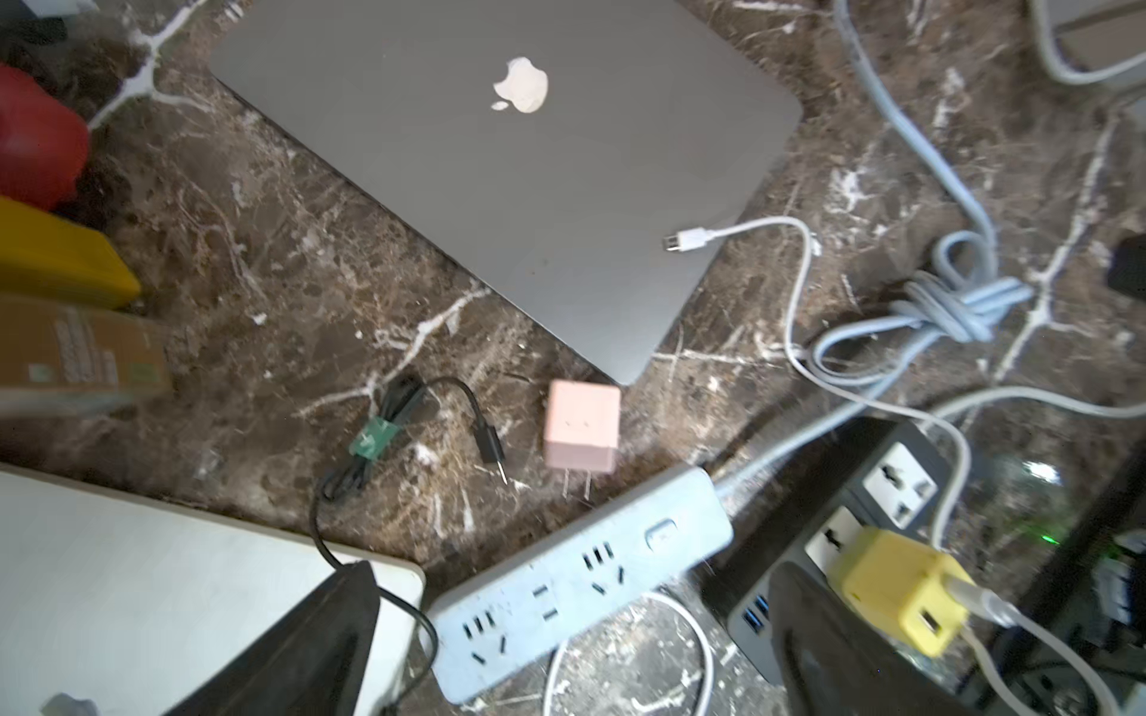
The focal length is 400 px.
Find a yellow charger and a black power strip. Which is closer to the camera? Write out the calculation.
Yellow charger: at (885, 575), depth ≈ 19.7 cm
Black power strip: at (806, 518), depth ≈ 23.1 cm
Comparison: 19.7 < 23.1
Answer: yellow charger
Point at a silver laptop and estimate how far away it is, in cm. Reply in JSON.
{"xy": [627, 132], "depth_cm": 24.9}
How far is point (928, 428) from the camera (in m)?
0.269
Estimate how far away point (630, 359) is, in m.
0.240
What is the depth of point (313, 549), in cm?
21.6
